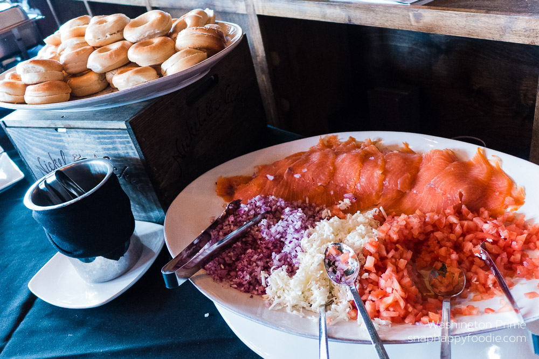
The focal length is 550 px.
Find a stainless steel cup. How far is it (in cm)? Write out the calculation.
Pixel: (88, 218)
Opposite edges: (53, 172), (123, 273)
Size in pixels = √((123 − 53)² + (273 − 172)²) = 123 px
Physical size ≈ 14.9 cm
Depth = focal length × physical size / size in pixels = 550 × 14.9 / 123 = 66.6 cm
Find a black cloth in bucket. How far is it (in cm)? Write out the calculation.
Pixel: (91, 224)
Opposite edges: (47, 236), (131, 213)
Size in pixels = √((131 − 47)² + (236 − 213)²) = 87 px
Physical size ≈ 10.3 cm
Depth = focal length × physical size / size in pixels = 550 × 10.3 / 87 = 65.1 cm
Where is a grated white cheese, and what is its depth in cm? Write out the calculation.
Pixel: (315, 272)
Opposite edges: (288, 310), (375, 208)
Size in pixels = √((375 − 288)² + (310 − 208)²) = 134 px
Physical size ≈ 14.5 cm
Depth = focal length × physical size / size in pixels = 550 × 14.5 / 134 = 59.5 cm
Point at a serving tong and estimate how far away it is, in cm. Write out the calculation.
Pixel: (208, 254)
Opposite edges: (164, 280), (270, 211)
Size in pixels = √((270 − 164)² + (280 − 211)²) = 126 px
Physical size ≈ 14.3 cm
Depth = focal length × physical size / size in pixels = 550 × 14.3 / 126 = 62.4 cm
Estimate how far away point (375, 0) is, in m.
0.726
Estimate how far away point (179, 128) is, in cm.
77.0
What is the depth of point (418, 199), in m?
0.676
